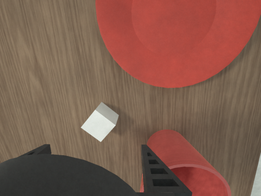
**Question:** What's the depth to the block? Reply in plain English.
**Answer:** It's roughly 6.6 inches from the lens.

**Question:** What's the depth to the cup? Reply in plain English.
**Answer:** It's roughly 5.0 inches from the lens.

**Question:** What's the depth to the plate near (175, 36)? Reply in plain English.
**Answer:** It's roughly 6.3 inches from the lens.

**Question:** camera image wise should i go up or down to be aiming at the cup
Reply in plain English.
**Answer:** Down, in its own frame.

**Question:** The cup right of the gripper?
**Answer:** Yep

**Question:** What vertical correction in the tool frame aligns the tool tip with the plate? Reply in plain English.
**Answer:** Target offset 3.9 inches up.

**Question:** Should you shift left or right to be lined up with the plate? Reply in plain English.
**Answer:** I'm going with right.

